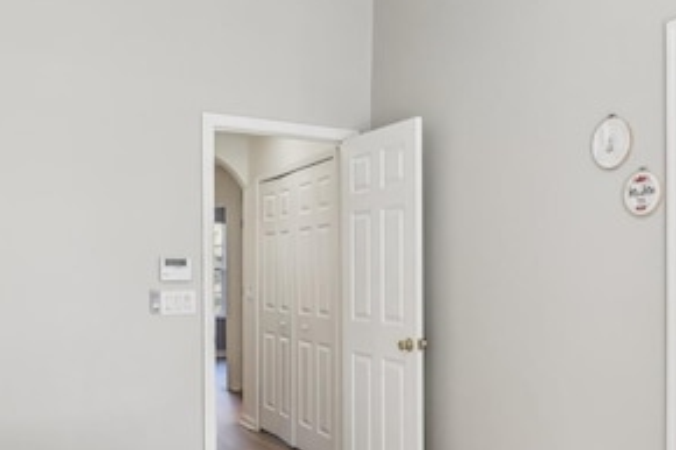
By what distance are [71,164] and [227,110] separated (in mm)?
751

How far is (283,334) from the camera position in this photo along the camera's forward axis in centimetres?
542

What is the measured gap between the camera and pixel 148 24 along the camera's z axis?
11.7 feet

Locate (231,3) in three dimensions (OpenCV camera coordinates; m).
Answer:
(-0.49, -1.06, 3.75)

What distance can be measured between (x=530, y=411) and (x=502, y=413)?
189 mm

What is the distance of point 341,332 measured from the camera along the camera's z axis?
420 cm

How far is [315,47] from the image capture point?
13.0 ft

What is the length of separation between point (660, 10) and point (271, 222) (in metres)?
3.72

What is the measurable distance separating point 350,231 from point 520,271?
48.0 inches

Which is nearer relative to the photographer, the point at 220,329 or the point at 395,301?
the point at 395,301

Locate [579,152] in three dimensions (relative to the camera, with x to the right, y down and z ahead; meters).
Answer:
(0.93, -0.28, 2.74)

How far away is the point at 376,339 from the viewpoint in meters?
3.74

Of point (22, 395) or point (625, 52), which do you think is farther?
point (22, 395)

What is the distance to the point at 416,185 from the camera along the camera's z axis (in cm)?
349

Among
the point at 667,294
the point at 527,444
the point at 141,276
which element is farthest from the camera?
the point at 141,276

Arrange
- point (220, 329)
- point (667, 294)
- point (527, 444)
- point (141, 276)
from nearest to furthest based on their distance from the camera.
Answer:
point (667, 294), point (527, 444), point (141, 276), point (220, 329)

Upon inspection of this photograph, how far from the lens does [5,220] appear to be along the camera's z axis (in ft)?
10.7

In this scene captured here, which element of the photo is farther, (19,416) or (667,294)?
(19,416)

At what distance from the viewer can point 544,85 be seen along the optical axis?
2932mm

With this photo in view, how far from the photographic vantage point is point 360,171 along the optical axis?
3.91 m

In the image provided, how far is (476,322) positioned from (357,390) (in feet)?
3.03

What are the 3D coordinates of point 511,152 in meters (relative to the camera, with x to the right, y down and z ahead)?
(0.75, -0.31, 3.11)

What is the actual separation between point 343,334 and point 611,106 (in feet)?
6.73
